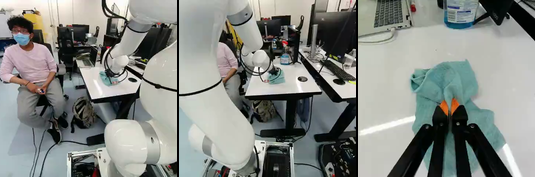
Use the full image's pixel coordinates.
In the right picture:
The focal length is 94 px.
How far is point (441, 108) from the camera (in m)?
0.145
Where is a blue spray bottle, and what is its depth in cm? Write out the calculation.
Pixel: (461, 9)
Opposite edges: (443, 8), (476, 8)
Apparent size = 476 - 443 = 33 px
Physical size ~ 10.3 cm
Depth = focal length * physical size / apparent size = 94 * 10.3 / 33 = 29.3 cm
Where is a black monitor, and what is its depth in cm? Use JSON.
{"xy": [497, 2], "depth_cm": 26.3}
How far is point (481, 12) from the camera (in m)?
0.381
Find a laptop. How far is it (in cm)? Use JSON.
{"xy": [387, 9], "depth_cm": 36.3}
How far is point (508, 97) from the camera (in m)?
0.232
